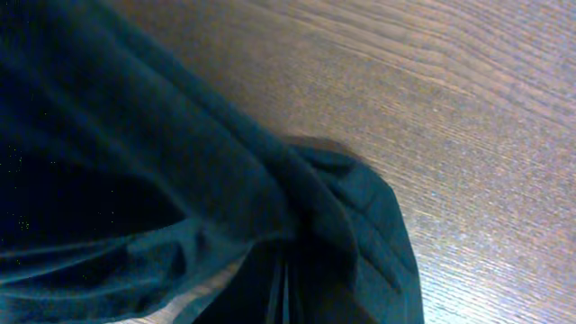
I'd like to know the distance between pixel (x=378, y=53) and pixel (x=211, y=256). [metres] 0.15 metres
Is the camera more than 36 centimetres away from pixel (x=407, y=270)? No
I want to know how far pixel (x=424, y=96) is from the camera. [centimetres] 17 centimetres
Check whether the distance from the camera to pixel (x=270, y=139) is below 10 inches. Yes
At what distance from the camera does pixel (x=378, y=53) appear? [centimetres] 17 centimetres
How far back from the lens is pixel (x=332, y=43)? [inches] 7 inches
